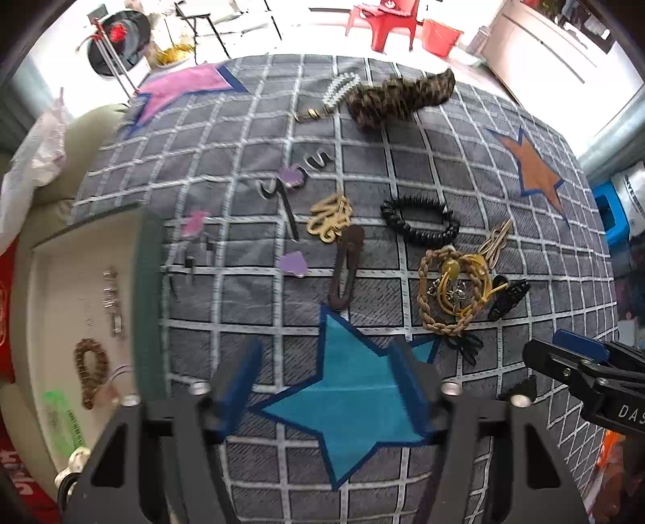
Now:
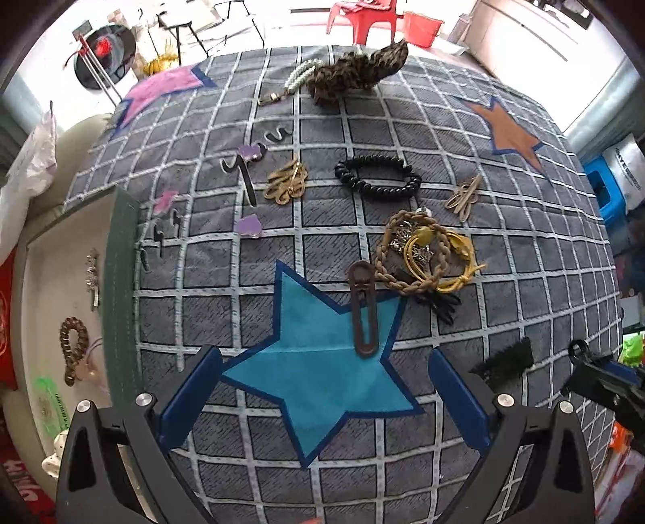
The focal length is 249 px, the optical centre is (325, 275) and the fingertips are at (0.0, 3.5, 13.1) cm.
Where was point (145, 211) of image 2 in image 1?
[171, 230]
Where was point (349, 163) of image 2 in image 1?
[394, 203]
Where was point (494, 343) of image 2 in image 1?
[506, 381]
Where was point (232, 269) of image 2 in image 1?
[275, 308]
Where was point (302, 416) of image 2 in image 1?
[338, 446]
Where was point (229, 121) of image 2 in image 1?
[264, 136]
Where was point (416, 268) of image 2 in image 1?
[449, 306]
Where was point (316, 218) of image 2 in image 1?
[361, 260]
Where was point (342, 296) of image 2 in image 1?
[383, 340]
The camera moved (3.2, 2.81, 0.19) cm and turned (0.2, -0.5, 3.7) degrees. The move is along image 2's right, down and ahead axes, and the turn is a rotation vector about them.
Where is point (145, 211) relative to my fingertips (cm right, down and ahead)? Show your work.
Match in image 1: (171, 230)
Lens distortion: too large to triangulate
Depth by eye ≈ 16.8 cm
Right of the camera ≈ -15.4 cm
Down from the camera ≈ -5.5 cm
Offset = (right, down, depth) - fingertips = (-15.4, -5.5, 16.8) - (0.0, 3.5, 13.1) = (-15.4, -9.0, 3.7) cm
If I closed now, would that point be between the fingertips? no
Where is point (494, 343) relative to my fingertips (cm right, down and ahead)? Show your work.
Match in image 1: (506, 381)
Lens distortion: too large to triangulate
Depth by eye ≈ 15.0 cm
Right of the camera ≈ 12.7 cm
Down from the camera ≈ 5.1 cm
Offset = (right, down, depth) - fingertips = (12.7, 5.1, 15.0) - (0.0, 3.5, 13.1) = (12.7, 1.6, 1.9) cm
If I closed now, would that point be between the fingertips? no
